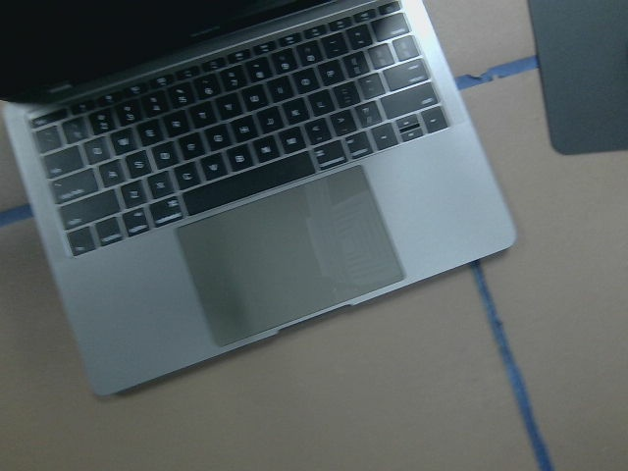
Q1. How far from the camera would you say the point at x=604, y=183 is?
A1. 13.0 inches

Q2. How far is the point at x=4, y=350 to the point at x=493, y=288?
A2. 13.2 inches

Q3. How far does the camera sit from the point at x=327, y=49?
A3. 12.9 inches

